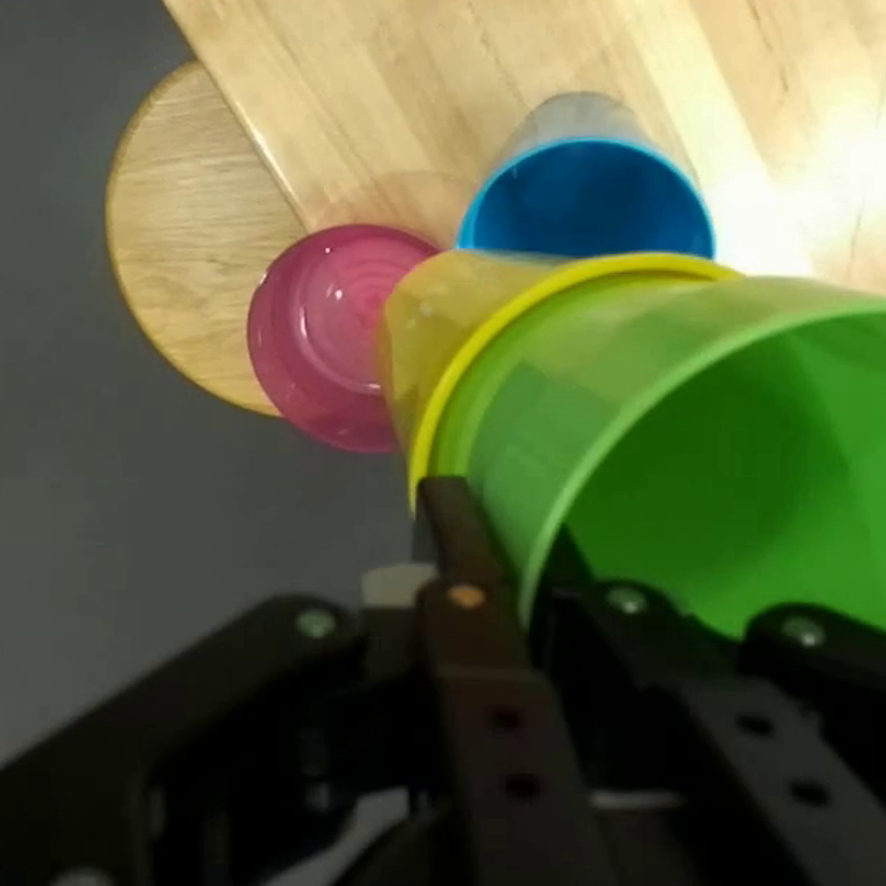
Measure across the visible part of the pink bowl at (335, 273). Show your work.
Physical size ≈ 10.9 cm
Opposite edges: (310, 435), (353, 225)
Size in pixels = √((353 - 310)² + (435 - 225)²) = 214 px
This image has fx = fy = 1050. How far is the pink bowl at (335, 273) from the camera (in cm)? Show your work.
Depth = focal length · physical size / size in pixels = 1050 · 10.9 / 214 = 53.5 cm
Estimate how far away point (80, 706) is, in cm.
220.1
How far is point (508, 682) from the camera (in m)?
0.10
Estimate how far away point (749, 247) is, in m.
0.50
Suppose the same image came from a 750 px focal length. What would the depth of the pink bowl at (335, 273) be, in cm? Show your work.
Depth = focal length · physical size / size in pixels = 750 · 10.9 / 214 = 38.2 cm
